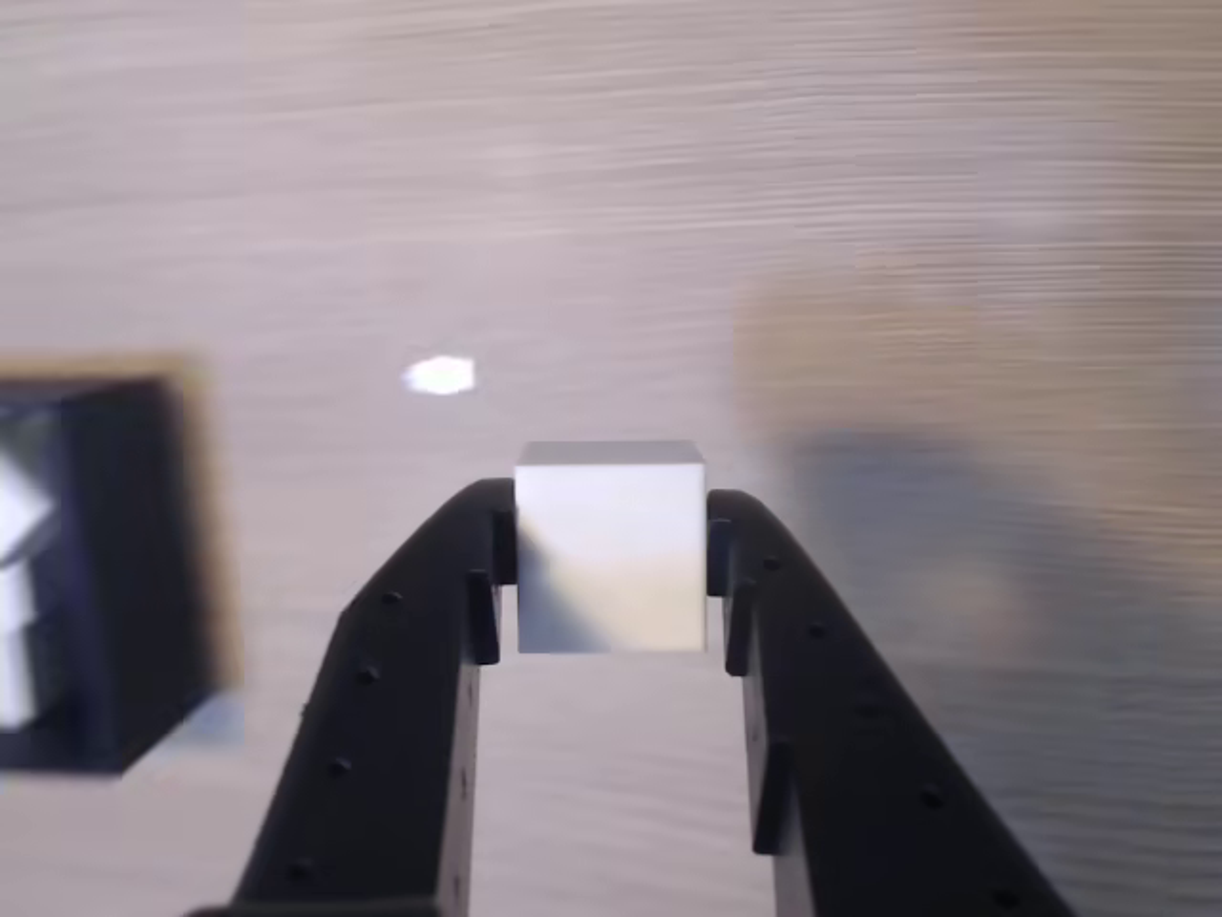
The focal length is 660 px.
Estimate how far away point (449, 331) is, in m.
0.214
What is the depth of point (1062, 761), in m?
0.200
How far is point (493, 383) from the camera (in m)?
0.213
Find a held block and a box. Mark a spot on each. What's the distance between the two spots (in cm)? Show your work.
Held block: pixel (611, 547), depth ≈ 11.8 cm
Box: pixel (121, 554), depth ≈ 21.0 cm
Difference across the image ≈ 15.5 cm
Depth difference = 21.0 - 11.8 = 9.2 cm
Straight-line distance = sqrt(difference across the image^2 + depth difference^2) = sqrt(15.5^2 + 9.2^2) = 18.0 cm
